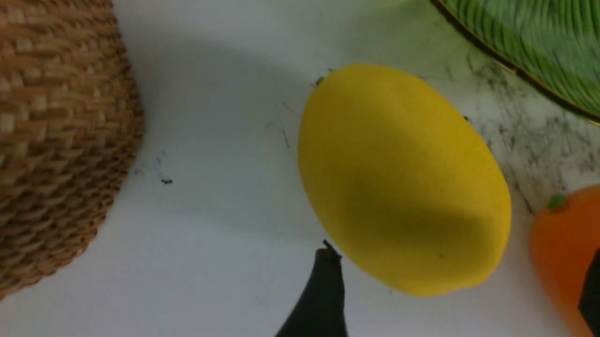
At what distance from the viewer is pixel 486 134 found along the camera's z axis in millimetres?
189

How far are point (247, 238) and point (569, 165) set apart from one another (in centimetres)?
14.9

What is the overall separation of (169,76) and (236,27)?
0.116ft

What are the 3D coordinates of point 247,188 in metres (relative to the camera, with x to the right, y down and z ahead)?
(-0.024, 0.007, 0.182)

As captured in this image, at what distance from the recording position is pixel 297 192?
0.183 m

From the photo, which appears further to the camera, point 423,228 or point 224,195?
point 224,195

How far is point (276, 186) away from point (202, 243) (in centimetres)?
3.9

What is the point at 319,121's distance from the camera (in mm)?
139

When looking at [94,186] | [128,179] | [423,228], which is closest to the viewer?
[423,228]

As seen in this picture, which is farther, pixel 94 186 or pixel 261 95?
pixel 261 95

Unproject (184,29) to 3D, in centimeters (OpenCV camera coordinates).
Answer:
(-5.0, -6.2, 18.1)

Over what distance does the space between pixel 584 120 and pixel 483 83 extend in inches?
1.94

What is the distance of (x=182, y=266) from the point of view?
180 millimetres

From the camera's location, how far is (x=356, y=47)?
0.185m

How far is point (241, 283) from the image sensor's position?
0.181 meters

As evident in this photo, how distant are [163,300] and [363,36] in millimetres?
143

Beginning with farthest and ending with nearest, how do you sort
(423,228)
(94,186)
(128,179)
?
(128,179) > (94,186) > (423,228)

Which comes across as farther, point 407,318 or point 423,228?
point 407,318

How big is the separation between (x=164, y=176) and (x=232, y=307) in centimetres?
6.3

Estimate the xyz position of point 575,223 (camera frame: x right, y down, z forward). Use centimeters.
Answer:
(10.3, 1.9, 16.2)

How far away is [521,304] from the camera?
0.189 m

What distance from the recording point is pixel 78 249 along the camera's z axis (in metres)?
0.168

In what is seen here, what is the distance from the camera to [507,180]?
0.189 meters
